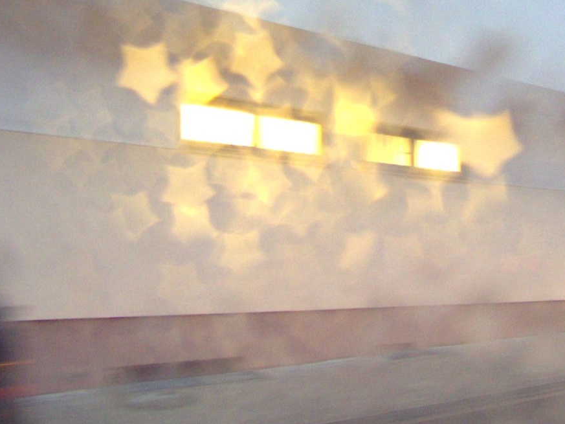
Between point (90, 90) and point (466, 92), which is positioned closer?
point (90, 90)

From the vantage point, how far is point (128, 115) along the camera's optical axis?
7144mm

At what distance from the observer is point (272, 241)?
8.05 m

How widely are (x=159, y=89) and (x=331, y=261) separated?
122 inches

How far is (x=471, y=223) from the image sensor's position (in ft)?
33.0

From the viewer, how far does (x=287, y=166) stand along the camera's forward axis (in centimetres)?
822

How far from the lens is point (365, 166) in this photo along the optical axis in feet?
29.2

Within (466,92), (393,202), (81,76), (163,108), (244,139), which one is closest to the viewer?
(81,76)

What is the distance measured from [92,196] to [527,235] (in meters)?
7.33

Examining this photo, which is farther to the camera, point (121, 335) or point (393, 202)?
point (393, 202)

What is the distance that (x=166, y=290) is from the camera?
7.25 metres

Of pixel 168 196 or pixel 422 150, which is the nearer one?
pixel 168 196

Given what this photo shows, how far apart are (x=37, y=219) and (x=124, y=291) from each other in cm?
117

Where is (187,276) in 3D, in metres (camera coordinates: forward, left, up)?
(7.39, 1.11, -0.73)

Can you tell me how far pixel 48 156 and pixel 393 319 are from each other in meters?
5.15

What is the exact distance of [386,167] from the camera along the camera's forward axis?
29.9 ft

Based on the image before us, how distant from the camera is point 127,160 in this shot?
710 centimetres

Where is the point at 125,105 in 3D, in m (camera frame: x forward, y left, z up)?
(7.13, 1.75, 1.14)

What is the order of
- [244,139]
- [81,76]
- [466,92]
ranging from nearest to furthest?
[81,76]
[244,139]
[466,92]

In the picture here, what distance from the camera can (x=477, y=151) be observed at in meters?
10.2

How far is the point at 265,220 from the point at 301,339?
5.17 feet

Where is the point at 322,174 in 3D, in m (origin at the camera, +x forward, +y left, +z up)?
(8.52, -0.53, 0.48)

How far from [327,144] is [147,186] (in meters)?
2.64
